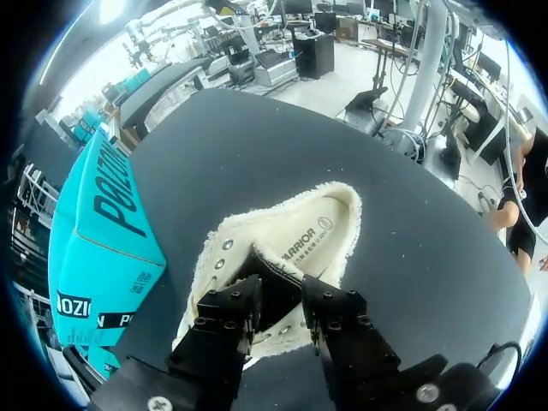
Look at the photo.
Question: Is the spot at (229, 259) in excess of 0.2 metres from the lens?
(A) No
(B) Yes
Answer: (A)

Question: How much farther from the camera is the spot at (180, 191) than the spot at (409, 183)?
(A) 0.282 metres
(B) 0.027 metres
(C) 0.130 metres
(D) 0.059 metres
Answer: (D)

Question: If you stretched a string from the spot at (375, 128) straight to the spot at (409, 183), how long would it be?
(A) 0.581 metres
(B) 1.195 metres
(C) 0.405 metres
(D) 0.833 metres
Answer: (D)

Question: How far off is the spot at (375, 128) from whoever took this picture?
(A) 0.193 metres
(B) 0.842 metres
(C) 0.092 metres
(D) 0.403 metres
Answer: (B)

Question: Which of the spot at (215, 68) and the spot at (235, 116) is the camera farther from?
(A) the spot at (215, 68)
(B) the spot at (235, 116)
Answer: (A)

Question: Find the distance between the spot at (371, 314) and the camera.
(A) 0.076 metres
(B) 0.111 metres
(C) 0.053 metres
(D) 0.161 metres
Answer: (D)

